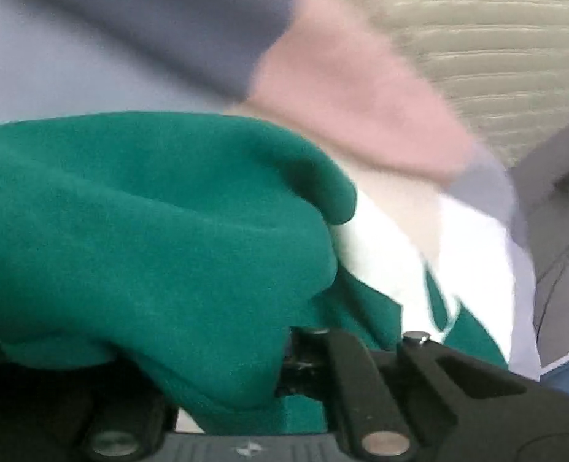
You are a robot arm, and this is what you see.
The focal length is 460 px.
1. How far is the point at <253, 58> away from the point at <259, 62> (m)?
0.006 m
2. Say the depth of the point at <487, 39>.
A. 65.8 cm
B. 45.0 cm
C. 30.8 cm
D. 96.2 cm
A.
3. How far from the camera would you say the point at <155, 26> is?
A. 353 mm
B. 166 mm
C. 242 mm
C.
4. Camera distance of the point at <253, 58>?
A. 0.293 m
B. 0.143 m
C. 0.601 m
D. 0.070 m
A.
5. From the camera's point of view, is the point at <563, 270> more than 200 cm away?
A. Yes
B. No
B.
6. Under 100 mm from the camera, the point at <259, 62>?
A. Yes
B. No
B.
